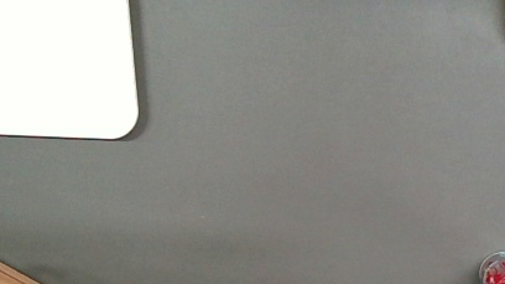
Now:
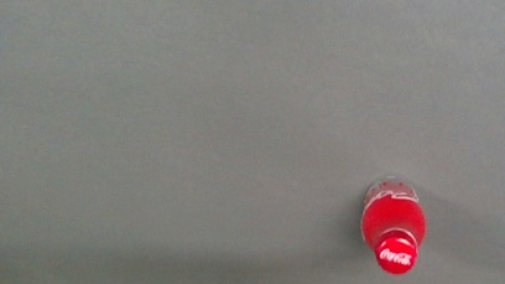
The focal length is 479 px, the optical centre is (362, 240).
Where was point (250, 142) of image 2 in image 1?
[388, 226]
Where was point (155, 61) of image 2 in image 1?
[314, 165]
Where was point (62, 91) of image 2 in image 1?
[236, 189]
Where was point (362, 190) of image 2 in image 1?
[476, 262]
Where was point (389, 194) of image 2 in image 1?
out of view
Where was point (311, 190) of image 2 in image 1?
[434, 263]
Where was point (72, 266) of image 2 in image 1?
out of view
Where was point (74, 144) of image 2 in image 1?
[243, 230]
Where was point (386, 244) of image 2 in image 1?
out of view
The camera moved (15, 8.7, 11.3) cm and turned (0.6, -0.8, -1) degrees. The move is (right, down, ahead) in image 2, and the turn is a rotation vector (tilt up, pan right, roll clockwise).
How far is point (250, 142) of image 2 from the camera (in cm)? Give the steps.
In image 1: (388, 226)
Lens distortion: small
With the camera's turn undone = (388, 226) rotated by (-0.6, 0.8, 1) degrees = (395, 232)
Disparity in x = 395 − 250 = 145 px
Pixels from centre = 395 − 362 = 33 px
Depth = (focal length × move right − pixels from centre × move ahead) / disparity = (479 × 15 − 33 × 11.3) / 145 = (7185 − 372.9) / 145 = 6812.1 / 145 = 47.0 cm
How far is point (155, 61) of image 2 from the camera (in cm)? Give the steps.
In image 1: (314, 165)
Lens distortion: small
With the camera's turn undone = (314, 165) rotated by (-0.6, 0.8, 1) degrees = (322, 169)
Disparity in x = 322 − 155 = 167 px
Pixels from centre = 322 − 362 = -40 px
Depth = (focal length × move right − pixels from centre × move ahead) / disparity = (479 × 15 − (-40) × 11.3) / 167 = (7185 − (-452)) / 167 = 7637 / 167 = 45.7 cm
